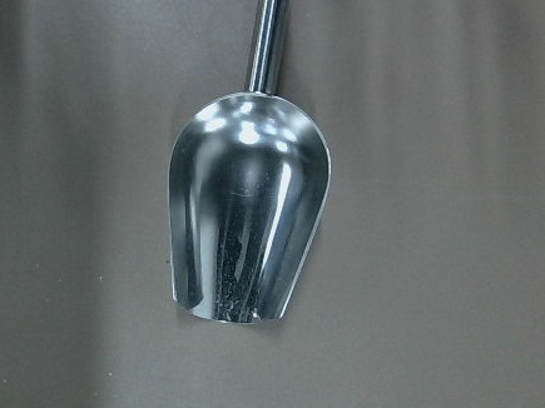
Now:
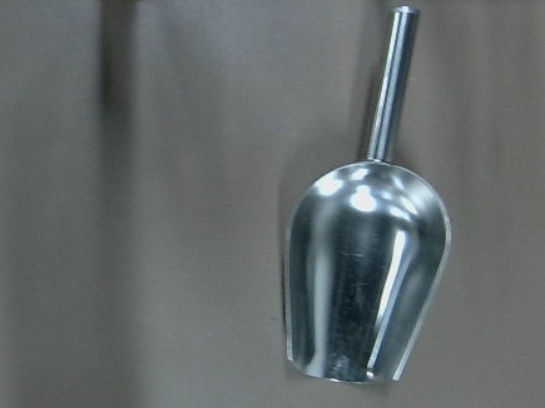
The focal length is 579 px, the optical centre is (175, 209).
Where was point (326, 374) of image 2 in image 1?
[216, 316]
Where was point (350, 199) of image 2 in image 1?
[234, 136]
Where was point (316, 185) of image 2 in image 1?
[199, 121]
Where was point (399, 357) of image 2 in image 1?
[285, 295]
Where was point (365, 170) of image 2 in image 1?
[249, 105]
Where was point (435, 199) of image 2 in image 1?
[315, 130]
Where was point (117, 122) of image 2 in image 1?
[5, 64]
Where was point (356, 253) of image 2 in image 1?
[241, 190]
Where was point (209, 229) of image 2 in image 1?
[100, 172]
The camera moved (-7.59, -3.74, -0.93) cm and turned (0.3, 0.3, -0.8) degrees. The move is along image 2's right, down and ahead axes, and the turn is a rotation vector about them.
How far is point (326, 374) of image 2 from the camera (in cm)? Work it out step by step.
In image 1: (216, 316)
Lens distortion: small
With the camera's turn undone = (216, 316) rotated by (-0.3, -0.3, 0.8) degrees = (211, 320)
Shift in x = 211 − 326 = -115 px
Pixels from centre = 211 − 175 = 36 px
Depth = (focal length × move right − pixels from centre × move ahead) ÷ shift = (579 × (-7.59) − 36 × (-0.93)) ÷ (-115) = (-4394.61 − (-33.48)) ÷ (-115) = -4361.13 ÷ (-115) = 37.9 cm
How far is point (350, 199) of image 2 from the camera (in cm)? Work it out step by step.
In image 1: (234, 136)
Lens distortion: small
With the camera's turn undone = (234, 136) rotated by (-0.3, -0.3, 0.8) degrees = (232, 140)
Shift in x = 232 − 350 = -118 px
Pixels from centre = 232 − 175 = 57 px
Depth = (focal length × move right − pixels from centre × move ahead) ÷ shift = (579 × (-7.59) − 57 × (-0.93)) ÷ (-118) = (-4394.61 − (-53.01)) ÷ (-118) = -4341.6 ÷ (-118) = 36.8 cm
